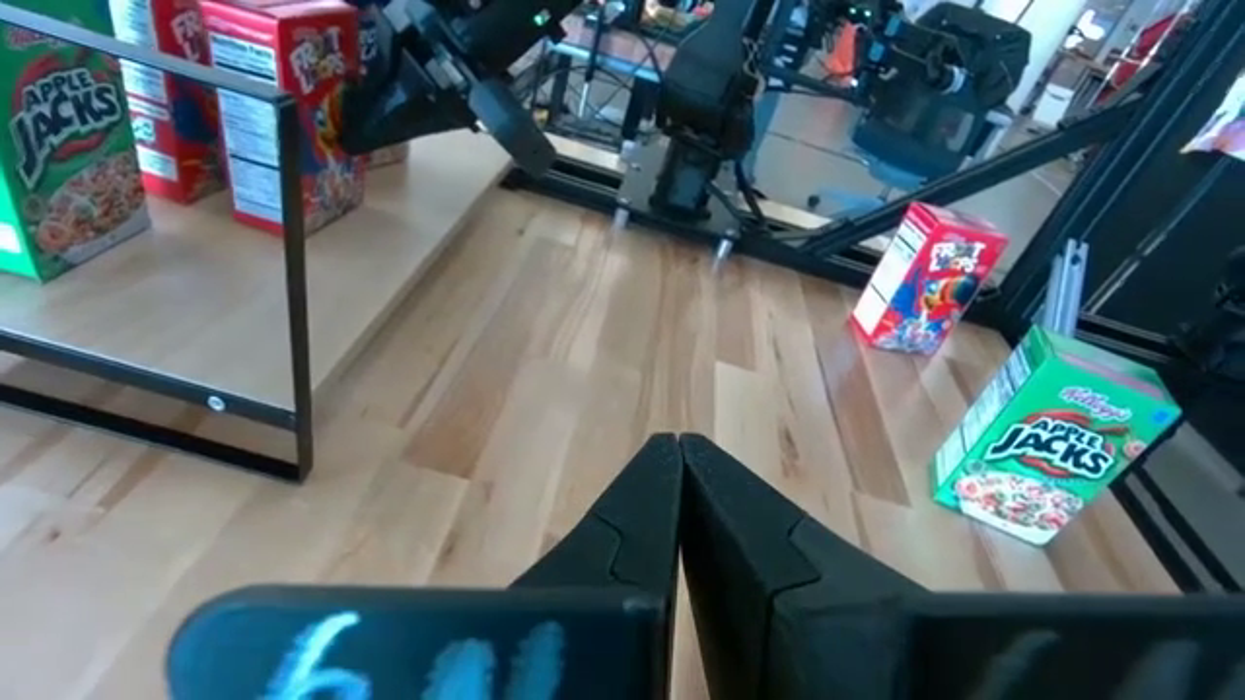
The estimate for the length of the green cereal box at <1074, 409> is 5.0 inches.
